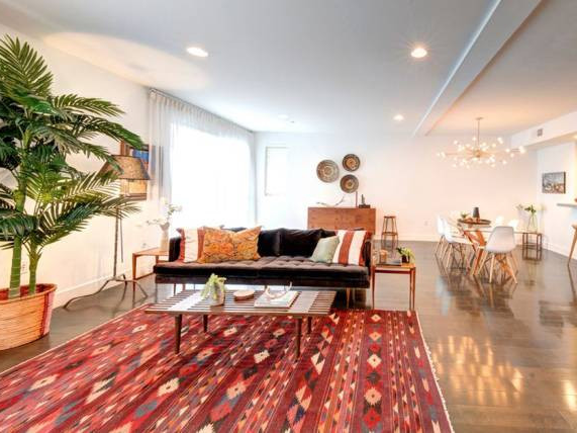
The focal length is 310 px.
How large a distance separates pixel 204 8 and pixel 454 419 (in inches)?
133

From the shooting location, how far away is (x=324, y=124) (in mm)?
7016

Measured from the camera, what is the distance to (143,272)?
4681mm

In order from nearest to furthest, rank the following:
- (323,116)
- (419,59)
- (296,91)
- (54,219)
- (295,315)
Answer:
(295,315)
(54,219)
(419,59)
(296,91)
(323,116)

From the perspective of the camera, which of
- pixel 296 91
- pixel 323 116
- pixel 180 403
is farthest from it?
pixel 323 116

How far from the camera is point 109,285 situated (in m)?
4.15

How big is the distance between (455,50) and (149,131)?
4.09 metres

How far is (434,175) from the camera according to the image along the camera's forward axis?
791 cm

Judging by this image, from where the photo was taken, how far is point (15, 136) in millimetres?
2579

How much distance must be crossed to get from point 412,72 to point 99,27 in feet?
11.1

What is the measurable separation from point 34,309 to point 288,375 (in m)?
2.22

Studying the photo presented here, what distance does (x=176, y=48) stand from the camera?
10.9 feet

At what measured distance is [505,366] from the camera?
2.25 m

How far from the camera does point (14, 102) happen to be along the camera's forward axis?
262 centimetres

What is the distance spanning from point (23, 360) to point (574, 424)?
143 inches

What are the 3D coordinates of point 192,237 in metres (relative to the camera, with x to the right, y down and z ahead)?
(-1.19, 0.26, 3.92)

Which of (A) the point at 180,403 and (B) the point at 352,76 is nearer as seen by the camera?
(A) the point at 180,403

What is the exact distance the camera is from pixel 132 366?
2.28m

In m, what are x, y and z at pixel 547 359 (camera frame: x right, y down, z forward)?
(2.01, 1.11, 2.34)

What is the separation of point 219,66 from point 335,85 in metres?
1.58

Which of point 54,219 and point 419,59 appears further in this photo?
point 419,59

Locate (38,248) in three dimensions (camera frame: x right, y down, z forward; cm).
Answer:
(-253, 32, 327)

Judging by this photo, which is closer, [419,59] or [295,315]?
[295,315]
